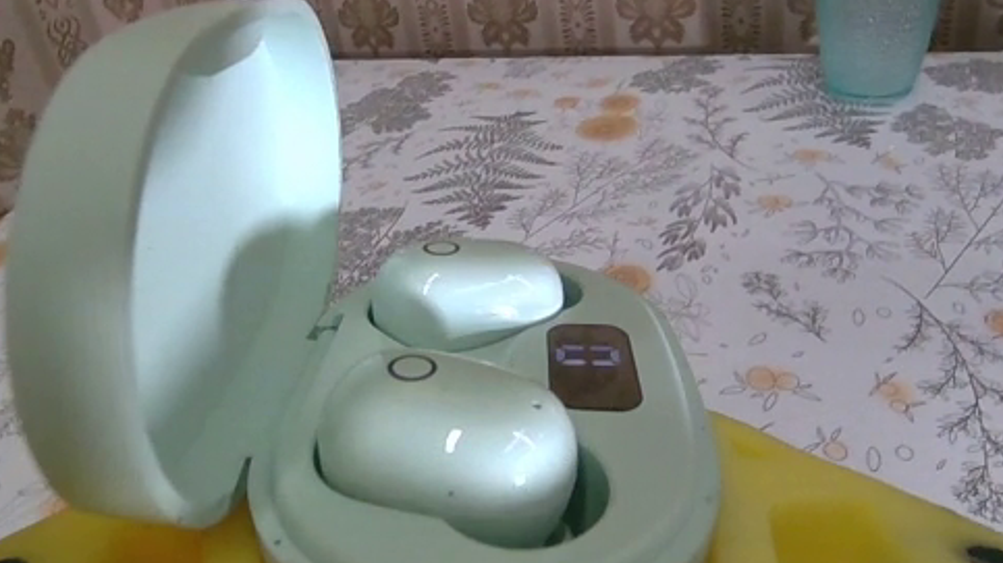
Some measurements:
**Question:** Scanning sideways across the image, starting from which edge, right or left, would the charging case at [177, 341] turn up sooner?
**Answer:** left

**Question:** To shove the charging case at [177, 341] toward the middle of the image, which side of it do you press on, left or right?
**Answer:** left

